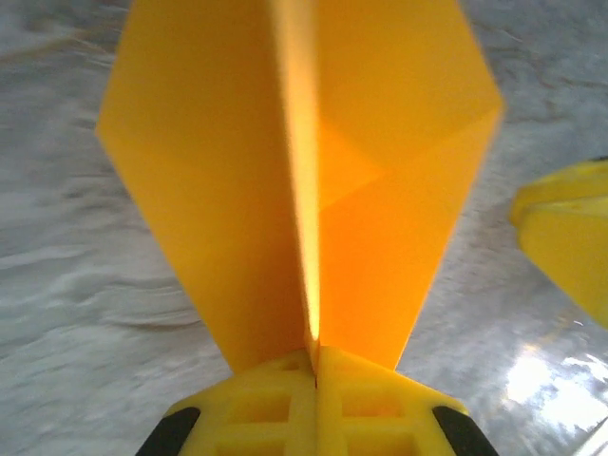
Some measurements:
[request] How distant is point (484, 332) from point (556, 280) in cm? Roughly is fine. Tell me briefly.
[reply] Straight line: 7 cm.
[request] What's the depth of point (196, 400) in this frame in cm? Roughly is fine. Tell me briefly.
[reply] About 7 cm from the camera.
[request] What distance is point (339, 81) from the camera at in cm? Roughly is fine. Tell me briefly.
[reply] Point (339, 81) sits about 9 cm away.
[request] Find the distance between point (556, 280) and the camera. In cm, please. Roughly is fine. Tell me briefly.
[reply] The camera is 12 cm from point (556, 280).
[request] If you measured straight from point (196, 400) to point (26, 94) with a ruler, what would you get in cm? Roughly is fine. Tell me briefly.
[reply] Roughly 8 cm.
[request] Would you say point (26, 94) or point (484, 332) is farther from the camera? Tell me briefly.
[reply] Probably point (484, 332).
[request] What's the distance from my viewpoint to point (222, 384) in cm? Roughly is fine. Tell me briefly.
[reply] Point (222, 384) sits about 7 cm away.
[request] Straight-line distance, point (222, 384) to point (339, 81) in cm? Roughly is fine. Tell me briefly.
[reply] 7 cm or so.
